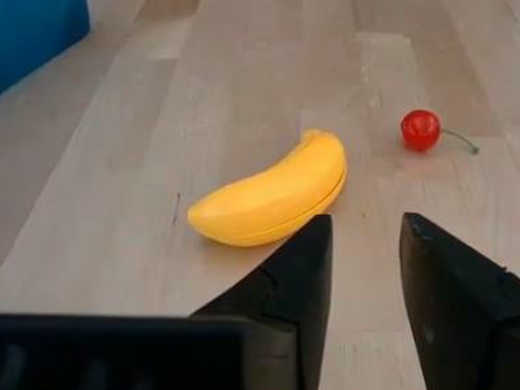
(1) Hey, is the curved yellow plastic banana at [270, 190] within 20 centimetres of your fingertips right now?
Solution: Yes.
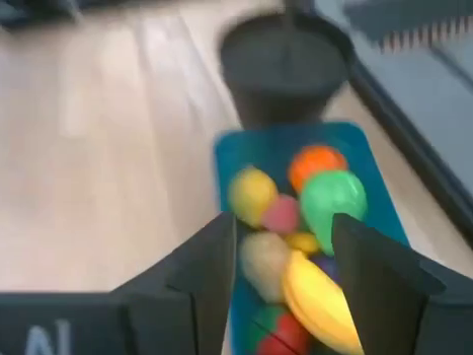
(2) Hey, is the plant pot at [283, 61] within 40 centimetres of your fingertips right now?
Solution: Yes.
